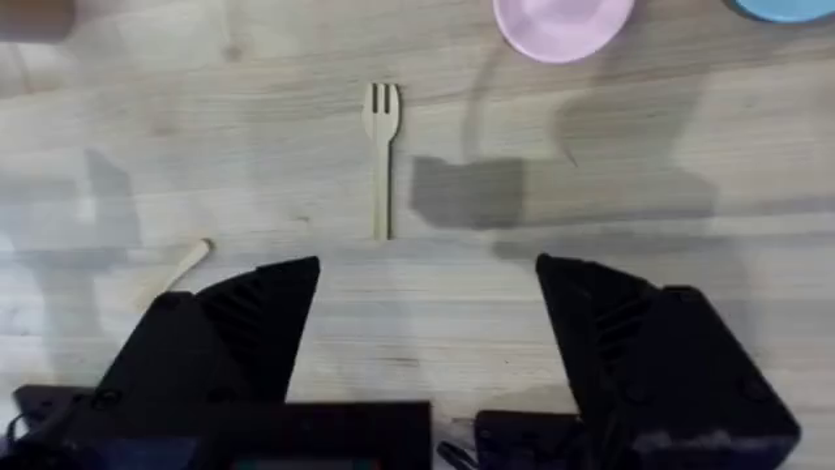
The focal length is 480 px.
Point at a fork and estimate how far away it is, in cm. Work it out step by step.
Position in the image: (380, 149)
Endpoints: (373, 234), (384, 83)
Apparent span = √((384 - 373)² + (234 - 83)²) = 151 px
Real span ≈ 10.9 cm
Distance from the camera = focal length × real span / apparent span = 480 × 10.9 / 151 = 34.6 cm
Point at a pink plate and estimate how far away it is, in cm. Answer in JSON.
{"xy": [562, 24], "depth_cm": 27.9}
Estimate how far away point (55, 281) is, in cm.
45.7
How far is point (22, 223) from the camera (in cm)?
44.5
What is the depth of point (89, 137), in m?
0.396
